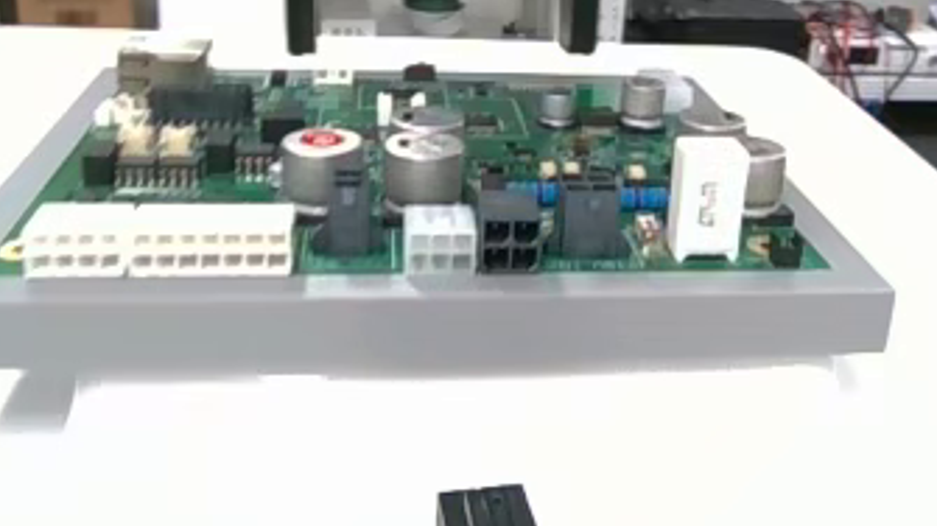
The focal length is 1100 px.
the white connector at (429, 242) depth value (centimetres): 23
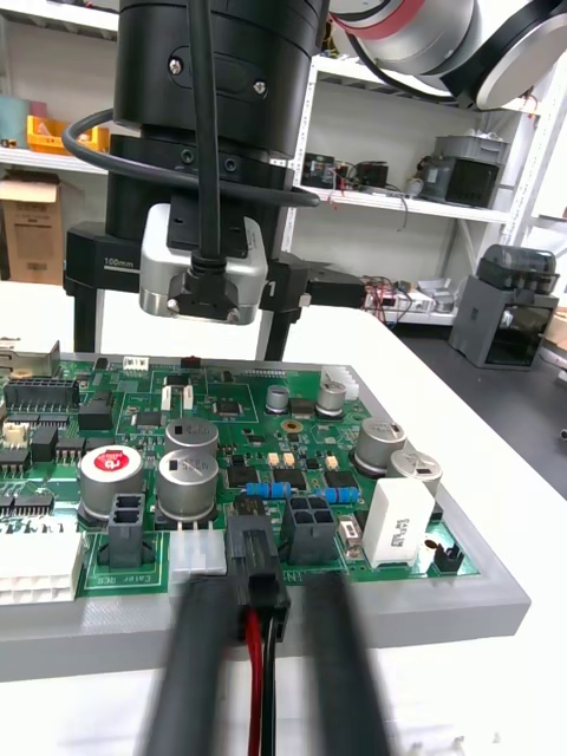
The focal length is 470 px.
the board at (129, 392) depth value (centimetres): 22
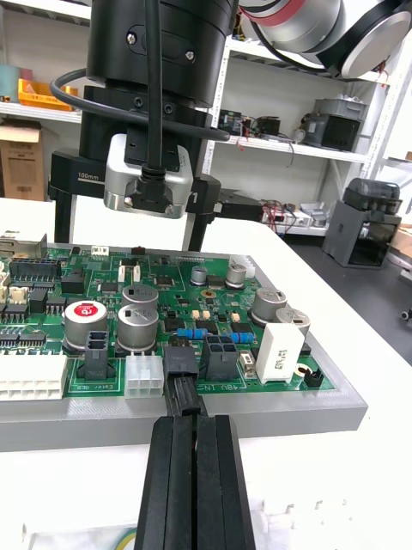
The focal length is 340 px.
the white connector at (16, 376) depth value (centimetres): 12
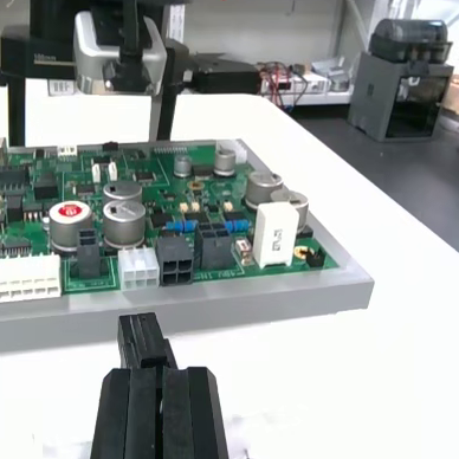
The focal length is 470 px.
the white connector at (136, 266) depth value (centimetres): 18
